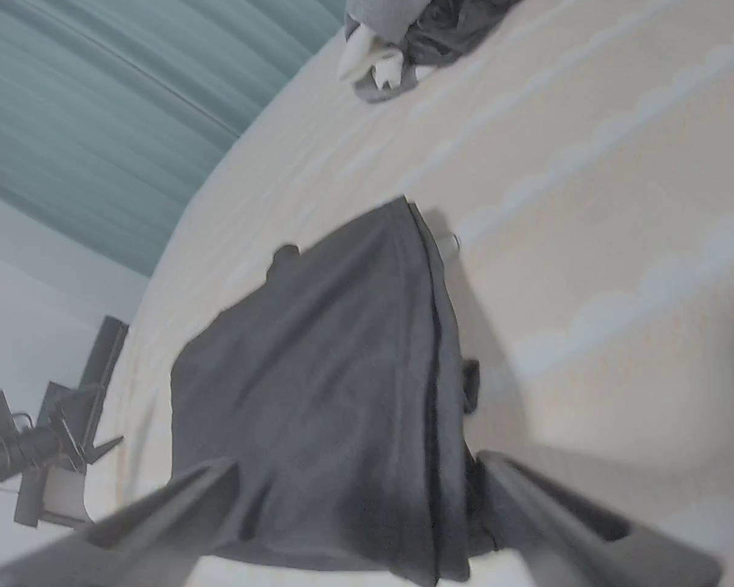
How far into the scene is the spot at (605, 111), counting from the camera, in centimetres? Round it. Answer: ~13 centimetres
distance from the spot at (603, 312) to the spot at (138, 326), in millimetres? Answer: ~1144 millimetres
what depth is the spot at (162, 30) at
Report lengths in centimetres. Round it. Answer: ~103 centimetres
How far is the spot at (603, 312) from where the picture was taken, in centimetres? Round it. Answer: ~10 centimetres
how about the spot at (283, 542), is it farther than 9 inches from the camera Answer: no
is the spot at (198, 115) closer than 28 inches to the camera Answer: no
